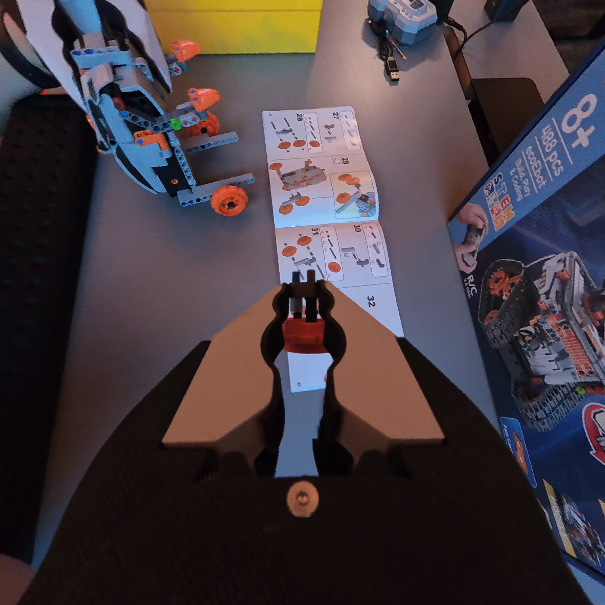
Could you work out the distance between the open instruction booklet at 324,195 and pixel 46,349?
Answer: ~12.6 in
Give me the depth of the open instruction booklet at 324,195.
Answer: ~12.6 in
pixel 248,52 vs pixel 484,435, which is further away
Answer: pixel 248,52
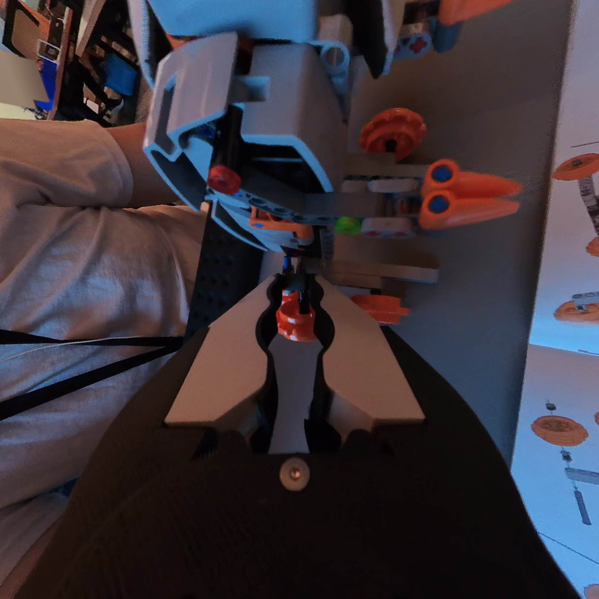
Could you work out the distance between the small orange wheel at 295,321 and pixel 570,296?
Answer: ~4.8 in
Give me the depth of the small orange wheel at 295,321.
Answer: ~5.2 in
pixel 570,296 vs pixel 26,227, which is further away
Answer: pixel 26,227
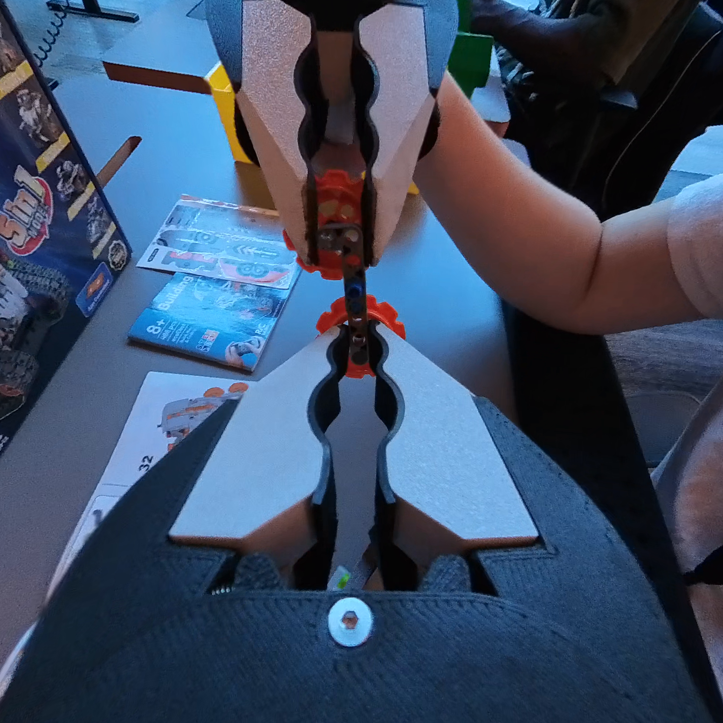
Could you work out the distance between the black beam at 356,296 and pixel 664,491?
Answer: ~13.8 in
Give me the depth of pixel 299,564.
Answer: ~10.4 in
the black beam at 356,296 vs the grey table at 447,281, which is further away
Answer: the grey table
